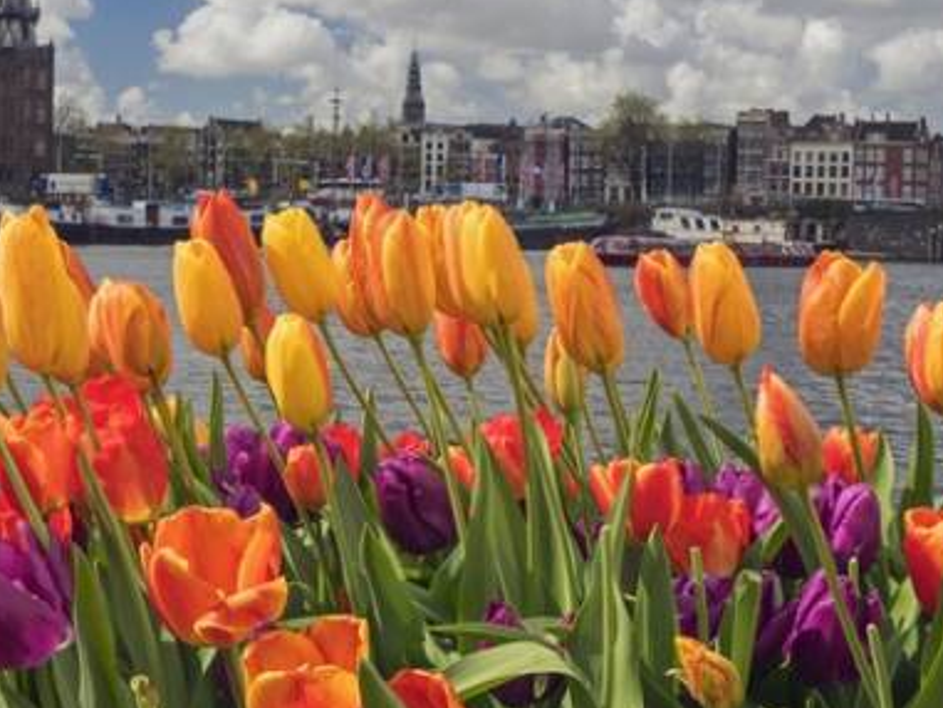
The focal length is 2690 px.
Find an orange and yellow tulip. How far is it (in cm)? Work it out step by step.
Position in the image: (216, 575)
Edges: (144, 563), (285, 585)
Size in the image = √((285 - 144)² + (585 - 563)²) = 143 px
True size ≈ 5.2 cm
Depth = focal length × true size / size in the image = 2690 × 5.2 / 143 = 97.8 cm
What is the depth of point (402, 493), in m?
1.28
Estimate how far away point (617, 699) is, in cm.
105.9
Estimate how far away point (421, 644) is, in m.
1.14
